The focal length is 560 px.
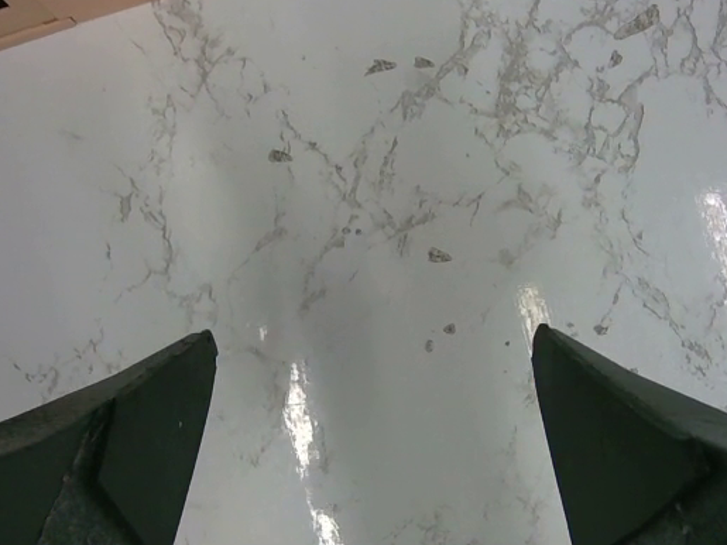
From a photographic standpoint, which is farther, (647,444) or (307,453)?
(307,453)

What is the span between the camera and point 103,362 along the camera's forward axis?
0.247 m

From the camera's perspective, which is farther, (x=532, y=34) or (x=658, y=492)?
(x=532, y=34)

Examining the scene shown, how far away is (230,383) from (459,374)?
0.103 m

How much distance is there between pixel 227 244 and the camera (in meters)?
0.251

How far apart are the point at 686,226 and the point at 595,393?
191mm

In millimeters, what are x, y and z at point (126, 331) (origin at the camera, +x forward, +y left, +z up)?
(248, 106, -26)

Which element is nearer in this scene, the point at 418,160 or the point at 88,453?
the point at 88,453

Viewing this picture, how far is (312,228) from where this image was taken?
9.93 inches

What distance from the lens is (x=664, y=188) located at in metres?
0.257

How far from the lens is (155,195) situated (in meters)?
0.251

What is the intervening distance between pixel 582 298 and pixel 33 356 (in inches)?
9.81

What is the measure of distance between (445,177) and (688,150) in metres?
0.118

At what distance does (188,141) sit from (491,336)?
0.164 meters

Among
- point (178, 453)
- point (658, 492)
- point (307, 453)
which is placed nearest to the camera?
point (658, 492)

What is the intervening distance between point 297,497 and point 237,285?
0.098 m

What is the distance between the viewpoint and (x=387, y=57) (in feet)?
0.842

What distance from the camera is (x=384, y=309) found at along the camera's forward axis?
251 millimetres

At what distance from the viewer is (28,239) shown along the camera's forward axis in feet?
0.817

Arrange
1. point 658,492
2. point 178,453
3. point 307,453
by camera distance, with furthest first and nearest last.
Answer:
1. point 307,453
2. point 178,453
3. point 658,492

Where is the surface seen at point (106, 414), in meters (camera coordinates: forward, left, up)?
(0.092, 0.042, -0.023)

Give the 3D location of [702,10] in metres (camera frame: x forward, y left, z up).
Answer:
(0.261, -0.164, 0.127)

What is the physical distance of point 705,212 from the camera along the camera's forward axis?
256 millimetres
